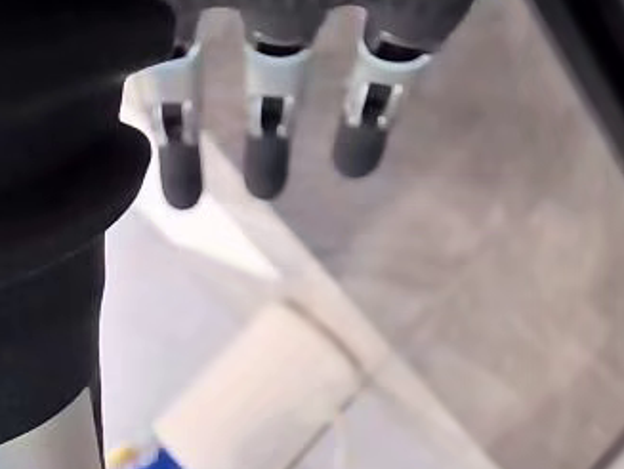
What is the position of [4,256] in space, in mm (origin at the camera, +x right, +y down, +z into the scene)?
(-28, 2, 50)

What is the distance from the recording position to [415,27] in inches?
3.82

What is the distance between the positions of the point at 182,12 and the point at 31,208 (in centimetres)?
4.2

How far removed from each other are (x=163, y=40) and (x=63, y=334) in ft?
0.113

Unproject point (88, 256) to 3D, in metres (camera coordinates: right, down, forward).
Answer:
(-0.026, 0.002, 0.065)

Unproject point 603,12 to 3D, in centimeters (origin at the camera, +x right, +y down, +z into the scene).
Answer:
(14.4, -11.0, 30.6)

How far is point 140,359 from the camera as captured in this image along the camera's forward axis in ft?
2.353

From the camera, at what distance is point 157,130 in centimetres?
14.9

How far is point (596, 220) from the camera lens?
0.323 metres

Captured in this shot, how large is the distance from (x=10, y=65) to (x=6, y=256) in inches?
0.67

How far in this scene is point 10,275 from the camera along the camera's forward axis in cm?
5.1

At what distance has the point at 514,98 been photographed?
0.963 feet

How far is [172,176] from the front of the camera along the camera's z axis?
15.8 centimetres

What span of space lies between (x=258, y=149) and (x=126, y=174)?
4.10 inches

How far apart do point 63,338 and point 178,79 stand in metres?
0.086

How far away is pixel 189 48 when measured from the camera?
0.125m

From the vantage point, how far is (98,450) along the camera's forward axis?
0.275ft
